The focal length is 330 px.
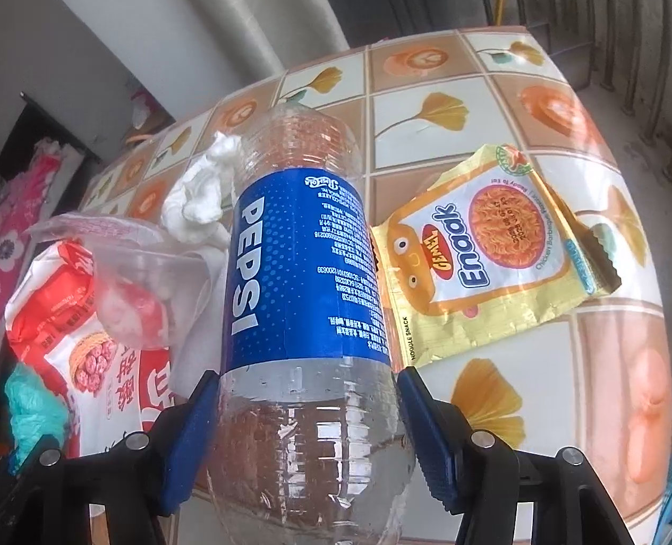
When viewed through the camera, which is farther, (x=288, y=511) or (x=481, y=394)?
(x=481, y=394)

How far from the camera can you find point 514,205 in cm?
14.6

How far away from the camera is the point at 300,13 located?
534 millimetres

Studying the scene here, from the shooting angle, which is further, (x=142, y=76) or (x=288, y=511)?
(x=142, y=76)

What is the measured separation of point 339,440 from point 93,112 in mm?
2110

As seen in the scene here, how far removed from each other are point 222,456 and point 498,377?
10.6 cm

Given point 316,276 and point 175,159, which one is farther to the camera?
point 175,159

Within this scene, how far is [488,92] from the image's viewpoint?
0.648 feet

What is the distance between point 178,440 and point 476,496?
0.07 m

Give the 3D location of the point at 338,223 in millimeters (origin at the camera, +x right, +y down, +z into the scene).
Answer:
(1, -18, 121)

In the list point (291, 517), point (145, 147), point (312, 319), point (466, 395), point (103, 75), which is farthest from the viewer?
point (103, 75)

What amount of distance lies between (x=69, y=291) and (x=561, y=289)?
0.31 metres

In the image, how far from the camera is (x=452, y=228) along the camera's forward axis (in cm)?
14.9

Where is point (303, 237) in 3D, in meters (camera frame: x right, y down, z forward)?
(-0.011, -0.012, 0.112)

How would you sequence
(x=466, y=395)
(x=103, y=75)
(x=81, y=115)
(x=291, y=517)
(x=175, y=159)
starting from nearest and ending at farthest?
(x=291, y=517), (x=466, y=395), (x=175, y=159), (x=103, y=75), (x=81, y=115)

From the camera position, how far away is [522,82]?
7.55 inches

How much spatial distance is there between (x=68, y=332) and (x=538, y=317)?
1.066 ft

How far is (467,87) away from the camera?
0.679 feet

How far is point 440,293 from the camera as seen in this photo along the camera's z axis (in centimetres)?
13.9

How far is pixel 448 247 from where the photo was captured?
0.477 feet

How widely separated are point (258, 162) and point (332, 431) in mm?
115

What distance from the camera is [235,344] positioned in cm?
9.7

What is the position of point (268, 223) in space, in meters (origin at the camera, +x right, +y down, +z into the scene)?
(-0.024, -0.018, 0.117)
